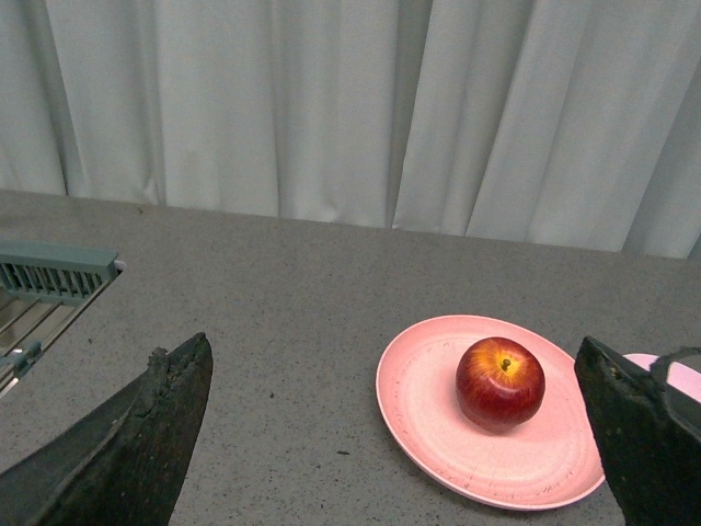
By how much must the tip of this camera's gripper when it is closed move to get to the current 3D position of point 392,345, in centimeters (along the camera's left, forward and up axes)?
(-3.6, 36.9, -6.3)

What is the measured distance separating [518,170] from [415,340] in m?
0.345

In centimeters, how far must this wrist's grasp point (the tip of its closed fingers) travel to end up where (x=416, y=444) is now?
32.8

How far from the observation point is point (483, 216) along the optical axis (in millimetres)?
719

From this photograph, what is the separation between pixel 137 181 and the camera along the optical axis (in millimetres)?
777

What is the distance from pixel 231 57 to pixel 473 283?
48.2 cm

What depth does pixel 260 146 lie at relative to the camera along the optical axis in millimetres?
707

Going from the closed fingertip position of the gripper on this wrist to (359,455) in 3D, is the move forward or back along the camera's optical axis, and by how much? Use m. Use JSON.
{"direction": "forward", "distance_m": 0.289}

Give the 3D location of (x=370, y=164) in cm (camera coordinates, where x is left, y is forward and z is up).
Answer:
(-3.4, 70.0, 16.8)

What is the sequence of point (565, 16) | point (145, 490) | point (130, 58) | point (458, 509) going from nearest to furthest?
point (145, 490) < point (458, 509) < point (565, 16) < point (130, 58)

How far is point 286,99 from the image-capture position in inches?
26.25

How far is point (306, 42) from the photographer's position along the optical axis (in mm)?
617

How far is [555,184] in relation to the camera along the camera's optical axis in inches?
27.21

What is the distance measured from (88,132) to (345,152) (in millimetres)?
431

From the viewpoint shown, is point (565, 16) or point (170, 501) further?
point (565, 16)

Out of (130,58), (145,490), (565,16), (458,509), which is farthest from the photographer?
(130,58)

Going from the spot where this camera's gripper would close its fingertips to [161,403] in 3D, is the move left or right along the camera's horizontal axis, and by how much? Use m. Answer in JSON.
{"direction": "left", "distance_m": 0.043}

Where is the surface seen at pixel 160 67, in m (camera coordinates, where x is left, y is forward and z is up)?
(0.284, 0.651, 0.304)

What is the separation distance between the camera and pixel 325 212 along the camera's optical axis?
76.4 centimetres

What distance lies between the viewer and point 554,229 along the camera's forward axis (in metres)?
0.731

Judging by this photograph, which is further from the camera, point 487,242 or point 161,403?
point 487,242

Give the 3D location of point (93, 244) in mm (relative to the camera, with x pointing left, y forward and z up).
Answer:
(393, 667, 38)

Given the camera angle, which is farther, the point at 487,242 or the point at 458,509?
the point at 487,242

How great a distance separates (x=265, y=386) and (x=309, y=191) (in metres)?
0.391

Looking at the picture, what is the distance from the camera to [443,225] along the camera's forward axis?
74.9 centimetres

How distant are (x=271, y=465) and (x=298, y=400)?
0.242ft

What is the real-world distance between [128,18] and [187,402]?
0.739 meters
